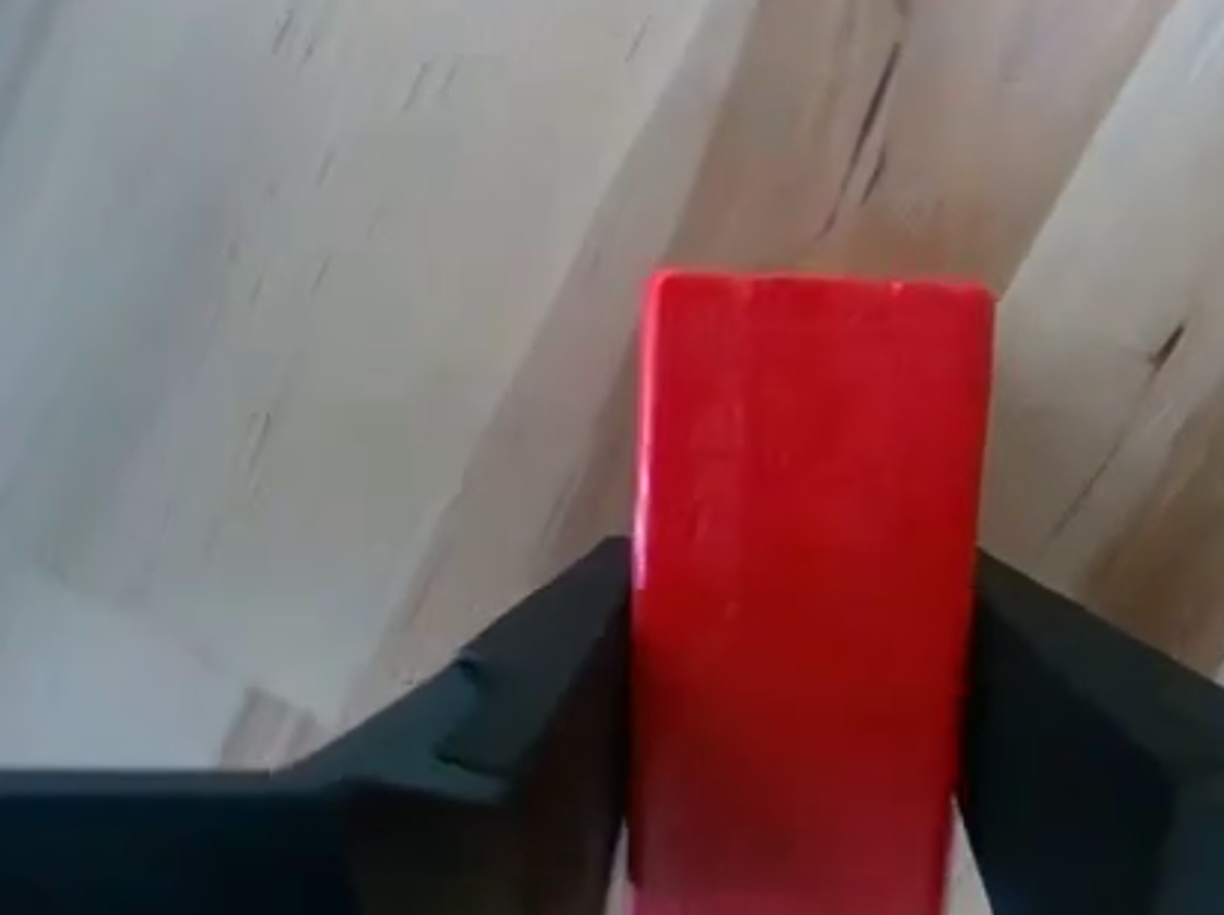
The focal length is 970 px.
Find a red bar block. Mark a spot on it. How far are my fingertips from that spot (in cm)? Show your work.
Where the fingertips would meet: pixel (796, 588), depth ≈ 11.0 cm
Red bar block: pixel (815, 378), depth ≈ 8.3 cm
Ahead = object depth - fingertip depth = 8.3 - 11.0 = -2.7 cm
Right of the fingertips ≈ -0.1 cm
Down from the fingertips ≈ -2.3 cm
Straight-line distance = √(ahead² + right² + down²) = √((-2.7)² + (-0.1)² + (-2.3)²) = 3.5 cm
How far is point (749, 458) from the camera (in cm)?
8.2
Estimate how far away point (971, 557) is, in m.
0.084
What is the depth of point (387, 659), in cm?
11.2
